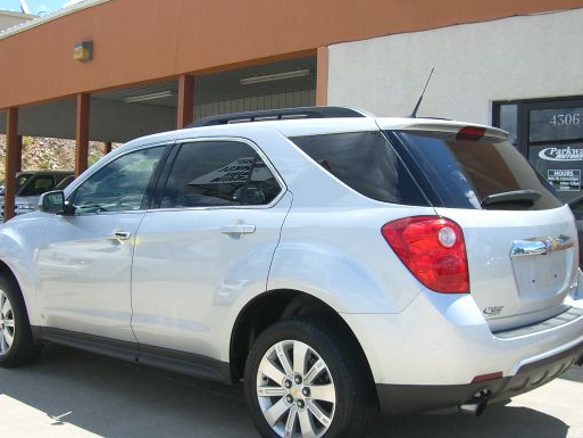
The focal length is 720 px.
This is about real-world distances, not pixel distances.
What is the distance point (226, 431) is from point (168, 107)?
18271mm

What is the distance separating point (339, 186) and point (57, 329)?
2.67 m

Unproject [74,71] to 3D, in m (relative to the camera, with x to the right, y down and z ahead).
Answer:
(-4.23, -2.88, 14.07)

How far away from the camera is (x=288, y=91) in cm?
1811

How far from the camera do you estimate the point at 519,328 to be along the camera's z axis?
12.1ft

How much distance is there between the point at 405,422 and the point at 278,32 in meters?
6.57

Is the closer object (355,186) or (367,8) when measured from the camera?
(355,186)

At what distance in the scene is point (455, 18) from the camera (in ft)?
26.3

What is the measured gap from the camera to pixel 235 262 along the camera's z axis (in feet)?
13.5

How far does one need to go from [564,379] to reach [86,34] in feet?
36.2

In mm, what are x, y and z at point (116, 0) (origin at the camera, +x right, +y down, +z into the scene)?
(-3121, -3891, 12859)

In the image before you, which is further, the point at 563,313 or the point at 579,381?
the point at 579,381

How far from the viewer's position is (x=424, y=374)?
3431mm

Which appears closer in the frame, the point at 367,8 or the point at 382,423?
the point at 382,423

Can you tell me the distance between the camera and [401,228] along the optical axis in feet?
11.5

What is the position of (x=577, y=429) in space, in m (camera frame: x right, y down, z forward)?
(1.77, 1.30, 4.46)

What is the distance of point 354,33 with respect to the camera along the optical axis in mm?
8927

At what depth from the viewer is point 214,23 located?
10.8 meters

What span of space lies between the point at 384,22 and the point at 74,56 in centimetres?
734

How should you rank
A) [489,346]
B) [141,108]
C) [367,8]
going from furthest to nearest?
[141,108], [367,8], [489,346]

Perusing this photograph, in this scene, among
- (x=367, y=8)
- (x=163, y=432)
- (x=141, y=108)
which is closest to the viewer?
(x=163, y=432)

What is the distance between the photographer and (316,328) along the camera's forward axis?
148 inches

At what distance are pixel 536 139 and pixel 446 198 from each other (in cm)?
452
